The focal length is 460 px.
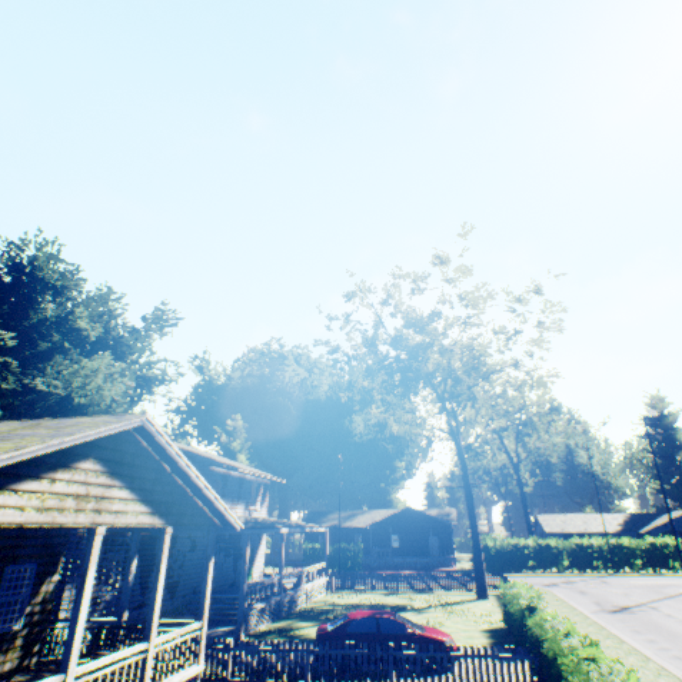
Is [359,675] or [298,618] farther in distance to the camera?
[298,618]

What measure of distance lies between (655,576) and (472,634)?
1231 inches

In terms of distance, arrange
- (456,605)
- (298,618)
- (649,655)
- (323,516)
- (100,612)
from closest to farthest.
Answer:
(649,655) → (100,612) → (298,618) → (456,605) → (323,516)

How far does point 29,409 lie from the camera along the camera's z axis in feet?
135

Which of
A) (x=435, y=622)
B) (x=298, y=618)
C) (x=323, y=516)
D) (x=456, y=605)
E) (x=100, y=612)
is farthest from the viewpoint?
(x=323, y=516)

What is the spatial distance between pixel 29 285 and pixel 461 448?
4042 cm

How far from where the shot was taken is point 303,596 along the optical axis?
29.6 m

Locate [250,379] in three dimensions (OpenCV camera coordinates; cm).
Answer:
(-1537, 660, 8051)

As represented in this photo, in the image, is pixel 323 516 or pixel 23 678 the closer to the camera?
pixel 23 678

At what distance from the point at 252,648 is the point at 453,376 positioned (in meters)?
21.1

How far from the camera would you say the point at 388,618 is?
16420mm

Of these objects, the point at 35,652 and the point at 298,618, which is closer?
the point at 35,652

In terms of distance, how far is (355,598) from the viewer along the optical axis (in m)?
32.0

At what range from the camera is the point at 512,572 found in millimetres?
45739

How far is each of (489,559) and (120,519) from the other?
46.5m

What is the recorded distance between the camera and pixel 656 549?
45.0 meters

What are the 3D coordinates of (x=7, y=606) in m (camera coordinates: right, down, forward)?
(-10.02, 8.01, 14.72)

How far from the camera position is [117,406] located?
129 ft

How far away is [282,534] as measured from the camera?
87.8ft

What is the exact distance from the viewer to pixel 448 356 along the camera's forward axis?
104ft

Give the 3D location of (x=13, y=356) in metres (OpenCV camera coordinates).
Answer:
(-26.26, 1.21, 38.20)

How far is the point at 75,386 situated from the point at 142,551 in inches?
786

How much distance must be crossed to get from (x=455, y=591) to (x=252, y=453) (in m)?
52.6
